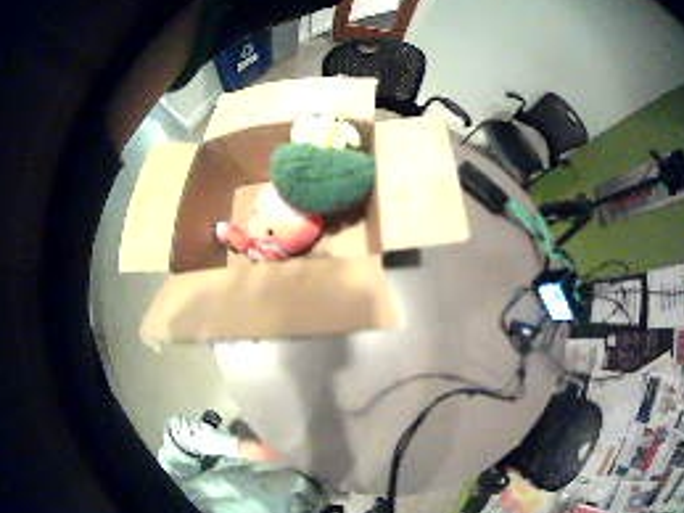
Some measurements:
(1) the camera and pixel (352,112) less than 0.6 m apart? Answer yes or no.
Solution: yes
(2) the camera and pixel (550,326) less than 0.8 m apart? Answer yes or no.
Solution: yes
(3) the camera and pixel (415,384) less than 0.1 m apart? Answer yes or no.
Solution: no
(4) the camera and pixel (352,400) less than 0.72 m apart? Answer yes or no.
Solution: yes
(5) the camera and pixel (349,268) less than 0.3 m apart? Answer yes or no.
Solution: yes
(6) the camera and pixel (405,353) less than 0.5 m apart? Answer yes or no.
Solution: yes
